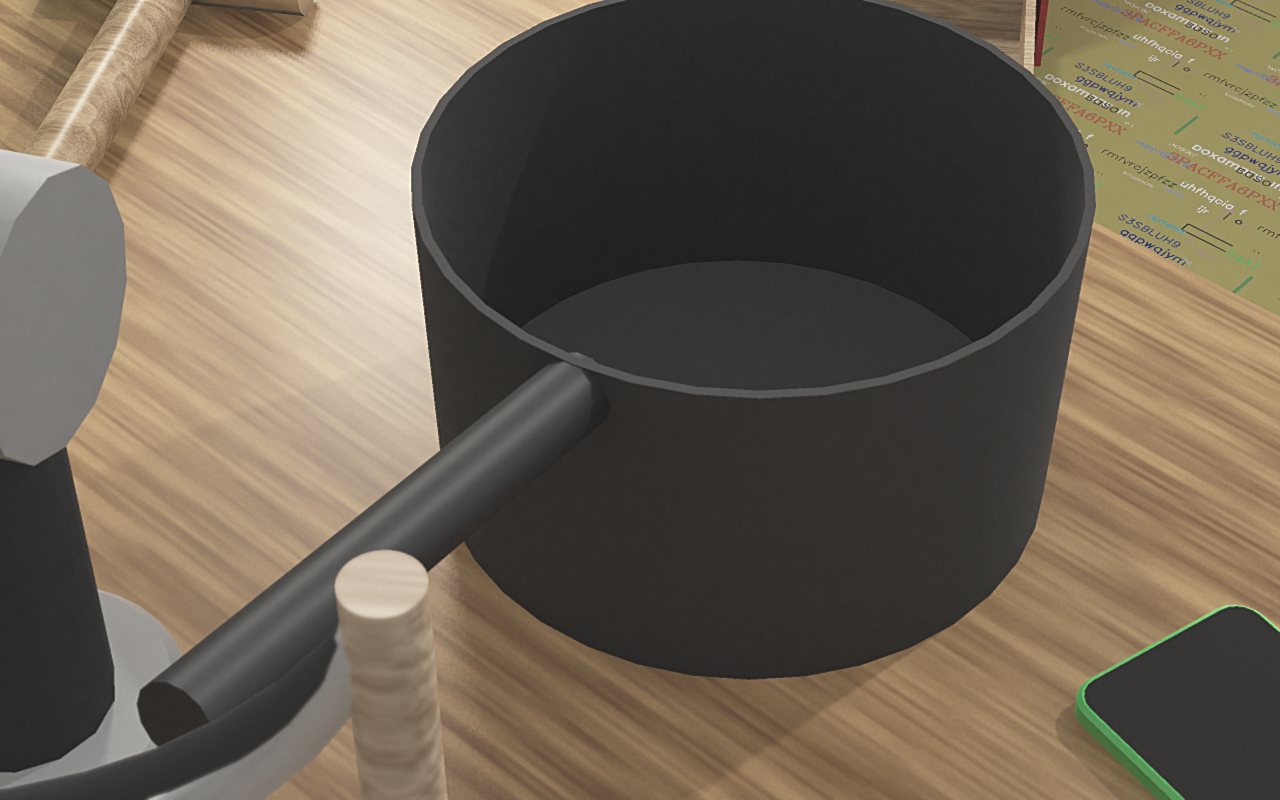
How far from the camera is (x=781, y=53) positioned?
820 millimetres

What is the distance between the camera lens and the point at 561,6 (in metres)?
1.00

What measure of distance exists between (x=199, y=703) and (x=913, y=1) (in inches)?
68.51

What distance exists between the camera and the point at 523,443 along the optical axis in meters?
0.64

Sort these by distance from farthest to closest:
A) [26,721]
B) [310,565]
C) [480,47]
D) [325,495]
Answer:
[480,47] → [325,495] → [26,721] → [310,565]

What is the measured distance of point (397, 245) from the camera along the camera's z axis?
0.89m

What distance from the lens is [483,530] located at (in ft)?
2.48

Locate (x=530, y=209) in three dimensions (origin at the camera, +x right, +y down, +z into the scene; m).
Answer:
(-0.036, -0.063, 0.826)

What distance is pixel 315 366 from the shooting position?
0.84 m

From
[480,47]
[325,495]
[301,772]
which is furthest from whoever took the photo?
[480,47]

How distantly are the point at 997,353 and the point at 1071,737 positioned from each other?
4.76 inches

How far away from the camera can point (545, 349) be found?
2.211ft

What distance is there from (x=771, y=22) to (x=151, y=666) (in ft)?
0.95

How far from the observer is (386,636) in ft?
1.32

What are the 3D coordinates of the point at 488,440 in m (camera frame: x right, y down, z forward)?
(-0.039, 0.010, 0.636)

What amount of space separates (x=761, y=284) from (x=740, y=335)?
0.03m

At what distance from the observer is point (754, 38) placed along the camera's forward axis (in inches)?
32.18

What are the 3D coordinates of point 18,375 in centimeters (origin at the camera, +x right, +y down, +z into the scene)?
(-14.1, -0.6, 56.9)

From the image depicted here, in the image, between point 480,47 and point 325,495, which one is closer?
point 325,495

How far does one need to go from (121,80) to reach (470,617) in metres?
0.29

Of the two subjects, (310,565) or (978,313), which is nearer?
(310,565)

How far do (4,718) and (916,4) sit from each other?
1657mm
